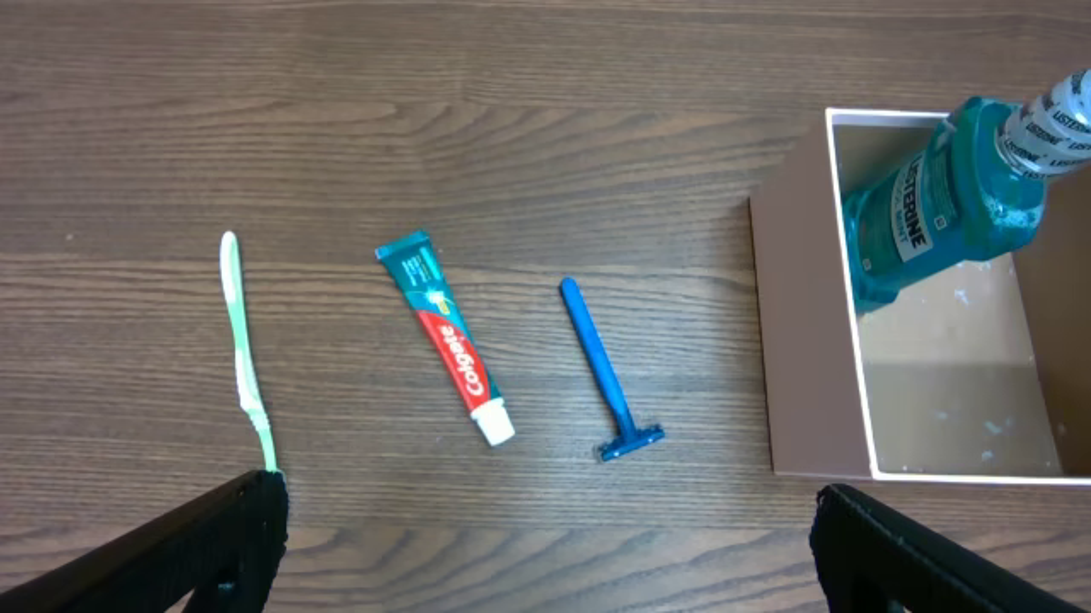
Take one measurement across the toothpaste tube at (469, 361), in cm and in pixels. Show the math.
Actual span ≈ 14.2 cm
Endpoints: (398, 240), (512, 434)
Apparent span = √((512 − 398)² + (434 − 240)²) = 225 px
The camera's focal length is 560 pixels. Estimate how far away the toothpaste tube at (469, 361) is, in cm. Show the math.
Distance from the camera = focal length × actual span ÷ apparent span = 560 × 14.2 ÷ 225 = 35.3 cm
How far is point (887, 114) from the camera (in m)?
0.284
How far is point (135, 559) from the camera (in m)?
0.063
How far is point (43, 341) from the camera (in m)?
0.336
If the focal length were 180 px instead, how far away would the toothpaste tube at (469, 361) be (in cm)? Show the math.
Distance from the camera = focal length × actual span ÷ apparent span = 180 × 14.2 ÷ 225 = 11.4 cm
